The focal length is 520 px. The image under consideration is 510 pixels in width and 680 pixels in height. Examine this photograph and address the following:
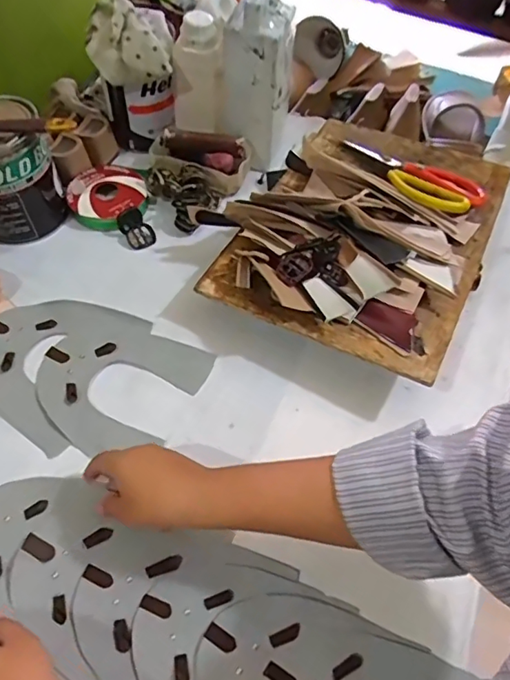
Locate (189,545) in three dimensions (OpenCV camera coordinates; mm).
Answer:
(-57, 177, 444)

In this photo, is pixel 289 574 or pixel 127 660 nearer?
pixel 127 660

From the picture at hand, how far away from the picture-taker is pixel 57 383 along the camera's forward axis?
1.713ft

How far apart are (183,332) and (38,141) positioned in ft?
0.847

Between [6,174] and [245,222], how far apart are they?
258mm

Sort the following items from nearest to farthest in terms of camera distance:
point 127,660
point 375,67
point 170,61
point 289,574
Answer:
1. point 127,660
2. point 289,574
3. point 170,61
4. point 375,67

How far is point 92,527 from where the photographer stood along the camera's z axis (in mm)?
447

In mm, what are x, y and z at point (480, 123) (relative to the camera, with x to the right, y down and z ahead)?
(416, -399, 951)

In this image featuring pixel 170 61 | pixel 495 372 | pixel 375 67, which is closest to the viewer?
pixel 495 372

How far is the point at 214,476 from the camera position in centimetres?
39.3

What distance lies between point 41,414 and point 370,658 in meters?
0.364

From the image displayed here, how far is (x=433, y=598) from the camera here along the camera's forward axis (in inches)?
17.00

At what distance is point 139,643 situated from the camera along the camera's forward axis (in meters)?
0.407

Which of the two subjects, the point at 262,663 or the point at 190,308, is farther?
the point at 190,308

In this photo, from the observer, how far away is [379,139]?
708mm

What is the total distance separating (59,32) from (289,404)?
3.580 feet

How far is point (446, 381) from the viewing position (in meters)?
0.551

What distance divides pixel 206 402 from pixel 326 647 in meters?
0.239

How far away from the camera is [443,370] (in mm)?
557

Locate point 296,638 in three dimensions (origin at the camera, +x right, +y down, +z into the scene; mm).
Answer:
(33, 239, 413)

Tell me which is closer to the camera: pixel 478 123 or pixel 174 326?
pixel 174 326

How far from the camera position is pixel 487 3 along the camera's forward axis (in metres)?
0.780

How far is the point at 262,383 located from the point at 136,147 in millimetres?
402
